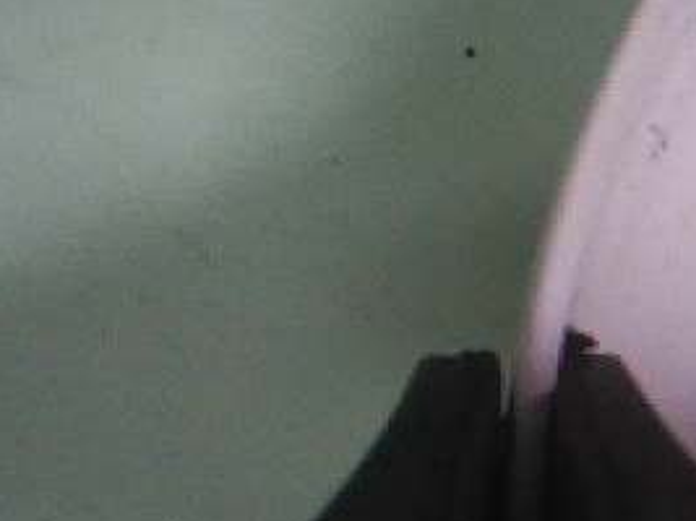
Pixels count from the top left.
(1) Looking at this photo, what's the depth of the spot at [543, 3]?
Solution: 20.7 cm.
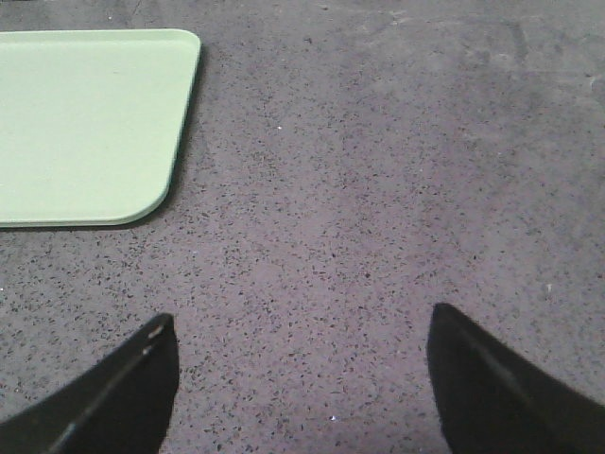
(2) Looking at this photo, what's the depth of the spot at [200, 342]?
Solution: 27.5 cm.
